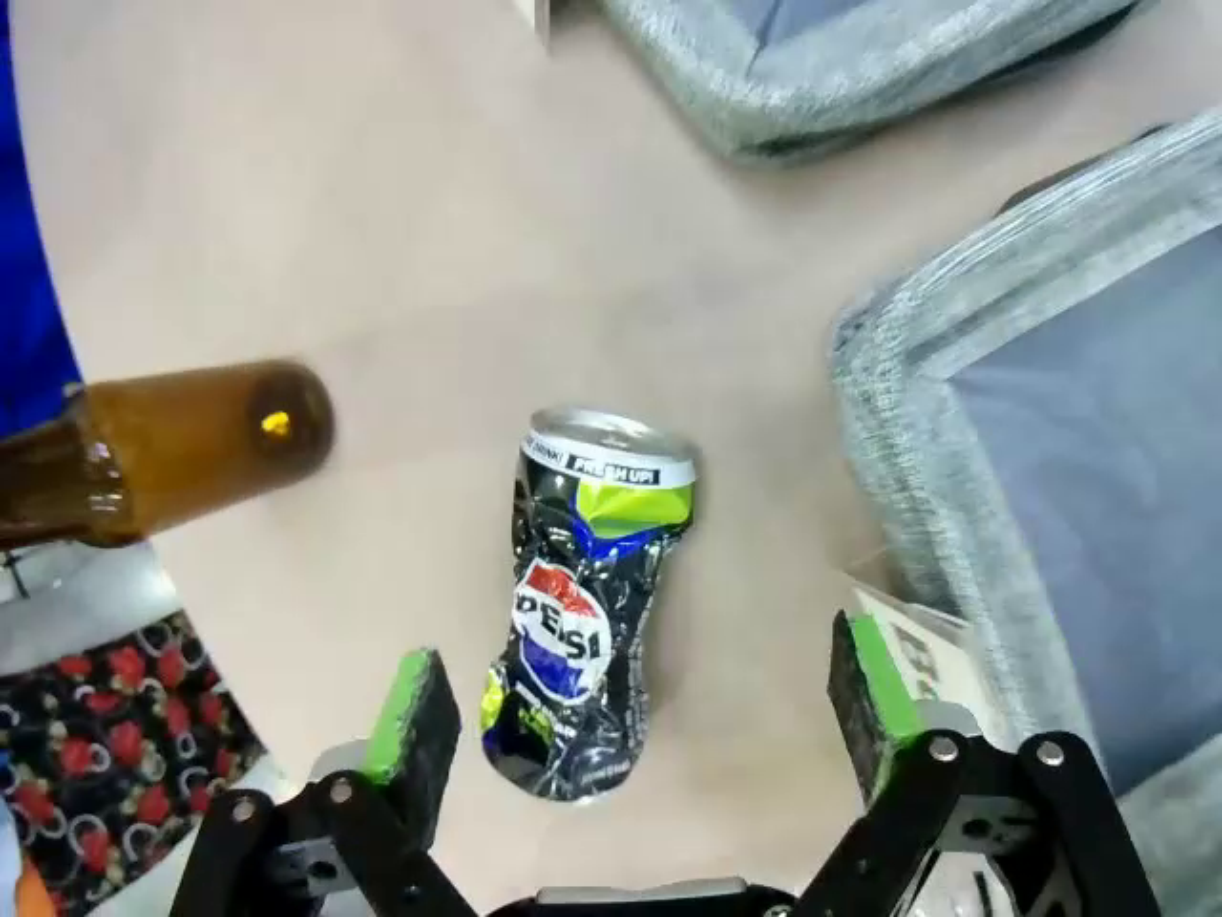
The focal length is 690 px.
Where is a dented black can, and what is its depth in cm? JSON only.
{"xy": [583, 610], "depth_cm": 21.3}
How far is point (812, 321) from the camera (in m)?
0.226
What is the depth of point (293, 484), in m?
0.272
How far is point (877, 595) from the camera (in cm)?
21.3
